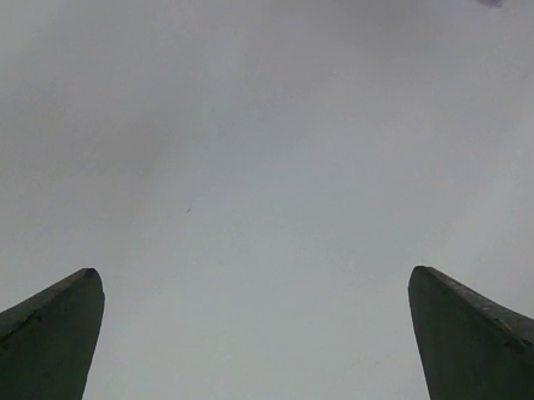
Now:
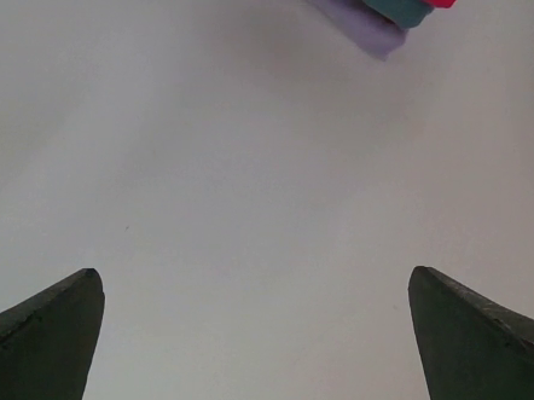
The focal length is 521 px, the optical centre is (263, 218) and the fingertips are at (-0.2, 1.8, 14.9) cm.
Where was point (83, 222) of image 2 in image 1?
[142, 209]
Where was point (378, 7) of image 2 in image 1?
out of view
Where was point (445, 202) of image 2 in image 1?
out of view
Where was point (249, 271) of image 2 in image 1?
[327, 260]
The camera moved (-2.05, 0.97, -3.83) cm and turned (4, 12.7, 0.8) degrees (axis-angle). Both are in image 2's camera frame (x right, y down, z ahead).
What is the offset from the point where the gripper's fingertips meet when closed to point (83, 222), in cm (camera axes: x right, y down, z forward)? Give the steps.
In image 1: (142, 209)
Lens distortion: small
With the camera's turn undone = (142, 209) rotated by (-4, -12.7, -0.8) degrees = (11, 249)
Shift in x = 11 - 83 = -72 px
Pixels from centre = 11 - 263 = -252 px
Depth = (focal length * move right - pixels from centre * move ahead) / shift = (521 * (-2.05) - (-252) * (-3.83)) / (-72) = (-1068.05 - 965.16) / (-72) = -2033.21 / (-72) = 28.2 cm
Right of the camera = (x - centre x) * depth / focal length = (83 - 263) * 28.2 / 521 = -9.7 cm
Down from the camera = (y - centre y) * depth / focal length = (222 - 218) * 28.2 / 521 = 0.2 cm
From the fingertips = (right, down, depth) - fingertips = (-9.7, 0.2, 28.2) - (-0.2, 1.8, 14.9) = (-9.5, -1.6, 13.3) cm
Between the fingers? no
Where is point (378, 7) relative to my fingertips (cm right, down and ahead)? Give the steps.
In image 1: out of view, so can't triangulate
Estimated depth ≈ 34.1 cm
Right of the camera = (x - centre x) * depth / focal length = (378 - 263) * 34.1 / 521 = 7.5 cm
Down from the camera = (y - centre y) * depth / focal length = (7 - 218) * 34.1 / 521 = -13.8 cm
From the fingertips = (right, down, depth) - fingertips = (7.5, -13.8, 34.1) - (-0.2, 1.8, 14.9) = (7.7, -15.6, 19.2) cm
Between the fingers? no
